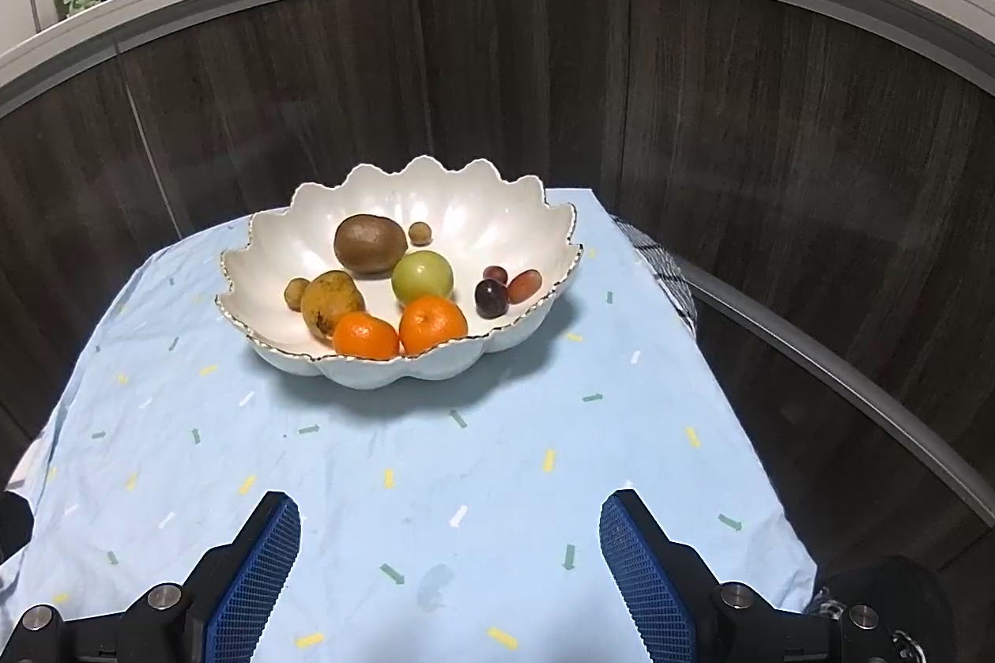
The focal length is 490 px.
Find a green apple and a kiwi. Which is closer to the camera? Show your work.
Green apple: pixel (422, 273), depth ≈ 35.1 cm
Kiwi: pixel (369, 243), depth ≈ 39.5 cm
Compare the depths: 35.1 < 39.5
Answer: green apple
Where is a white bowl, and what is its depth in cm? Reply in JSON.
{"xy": [483, 219], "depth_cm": 43.9}
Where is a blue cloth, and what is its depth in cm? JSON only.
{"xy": [470, 486], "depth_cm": 27.7}
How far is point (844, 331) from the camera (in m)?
0.353
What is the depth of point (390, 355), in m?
0.322
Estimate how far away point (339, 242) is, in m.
0.399
